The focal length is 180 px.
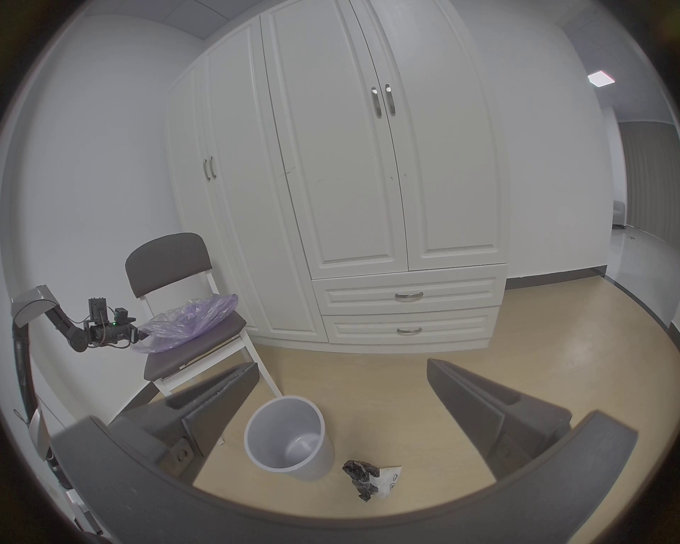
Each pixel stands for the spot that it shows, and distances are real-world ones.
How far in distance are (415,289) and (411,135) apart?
0.545 meters

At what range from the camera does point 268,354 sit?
1018mm

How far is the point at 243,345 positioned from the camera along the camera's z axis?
0.580 meters

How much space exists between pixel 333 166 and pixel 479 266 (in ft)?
2.091

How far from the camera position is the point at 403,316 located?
2.439ft

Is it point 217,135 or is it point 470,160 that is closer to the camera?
point 470,160

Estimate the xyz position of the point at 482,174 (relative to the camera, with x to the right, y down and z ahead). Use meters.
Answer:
(0.471, -0.323, 0.464)

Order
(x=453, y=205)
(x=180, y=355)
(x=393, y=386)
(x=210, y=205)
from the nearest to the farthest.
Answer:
(x=180, y=355) → (x=453, y=205) → (x=393, y=386) → (x=210, y=205)

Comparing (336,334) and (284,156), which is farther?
(336,334)

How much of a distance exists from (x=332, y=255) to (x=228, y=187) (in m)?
0.572

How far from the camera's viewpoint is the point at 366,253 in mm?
680

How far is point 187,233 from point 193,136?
52.6 centimetres

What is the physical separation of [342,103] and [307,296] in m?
0.777

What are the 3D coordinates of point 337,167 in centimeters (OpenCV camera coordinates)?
(-0.8, -36.1, 58.2)

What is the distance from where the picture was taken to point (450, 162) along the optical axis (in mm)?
482

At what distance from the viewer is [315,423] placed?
48.6 cm

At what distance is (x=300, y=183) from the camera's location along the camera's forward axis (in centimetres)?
63.2

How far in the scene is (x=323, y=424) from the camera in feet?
1.263

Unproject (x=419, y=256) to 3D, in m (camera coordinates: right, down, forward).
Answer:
(0.291, -0.057, 0.633)

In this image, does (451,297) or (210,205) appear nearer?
(451,297)

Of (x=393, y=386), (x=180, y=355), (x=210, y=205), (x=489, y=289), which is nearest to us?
(x=180, y=355)

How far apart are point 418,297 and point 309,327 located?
545 millimetres

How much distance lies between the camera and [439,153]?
1.576ft
